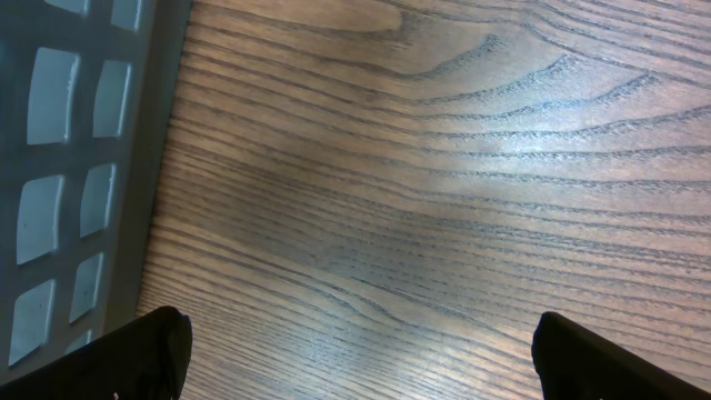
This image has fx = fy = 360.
From the viewpoint of this photo, point (356, 346) is 18.4cm away.
Of point (424, 46) and point (240, 262), the one nearer the lens is point (424, 46).
Point (647, 198) lies at roughly 14.9cm from the camera.
A straight line from point (488, 279) to point (356, 346) would be 7.4cm long.
Relative to the camera, point (297, 371) sits at a depth of 19.3cm.
Judging by eye, point (433, 306) is 17.3cm from the camera.
In the real scene, point (647, 198) and point (424, 46) are separated by 11.2cm, point to point.
